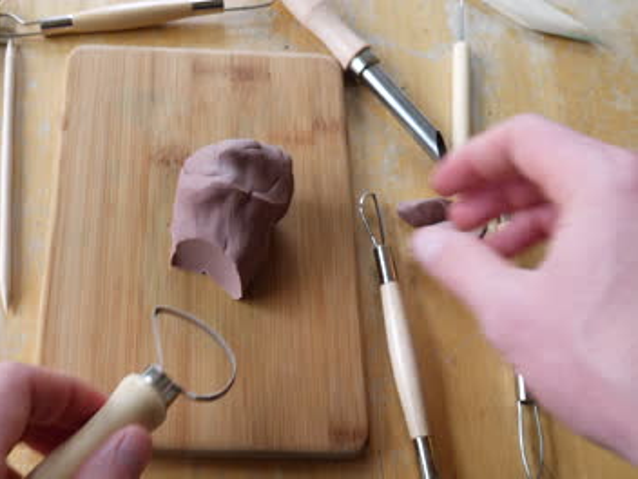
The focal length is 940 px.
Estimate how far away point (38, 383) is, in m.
0.471
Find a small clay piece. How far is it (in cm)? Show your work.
Location: (229, 209)
Edges: (207, 273), (254, 142)
Apparent size = √((254 − 207)² + (273 − 142)²) = 139 px
Real size ≈ 8.2 cm
Depth = focal length × real size ÷ apparent size = 940 × 8.2 ÷ 139 = 55.5 cm
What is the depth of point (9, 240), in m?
0.606
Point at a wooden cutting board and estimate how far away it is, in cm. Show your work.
Location: (140, 276)
Edges: (133, 48), (281, 454)
Apparent size = √((281 − 133)² + (454 − 48)²) = 432 px
Real size ≈ 27.3 cm
Depth = focal length × real size ÷ apparent size = 940 × 27.3 ÷ 432 = 59.4 cm
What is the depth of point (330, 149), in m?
0.633
